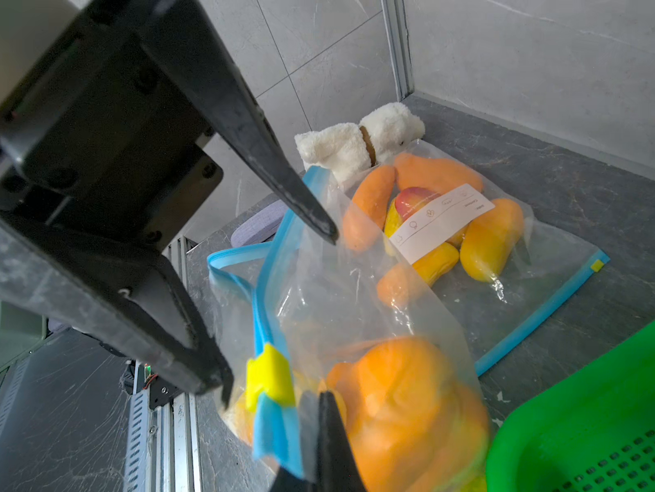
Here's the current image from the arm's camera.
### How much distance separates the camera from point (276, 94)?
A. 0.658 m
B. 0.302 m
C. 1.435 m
A. 0.658 m

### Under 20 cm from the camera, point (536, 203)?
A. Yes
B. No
B. No

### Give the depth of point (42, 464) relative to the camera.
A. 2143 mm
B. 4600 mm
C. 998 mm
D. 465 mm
D. 465 mm

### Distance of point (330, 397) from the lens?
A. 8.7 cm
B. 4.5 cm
A. 8.7 cm

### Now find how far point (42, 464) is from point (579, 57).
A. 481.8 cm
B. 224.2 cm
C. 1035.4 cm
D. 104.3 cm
D. 104.3 cm

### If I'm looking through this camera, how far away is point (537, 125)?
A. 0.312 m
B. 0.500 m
B. 0.500 m

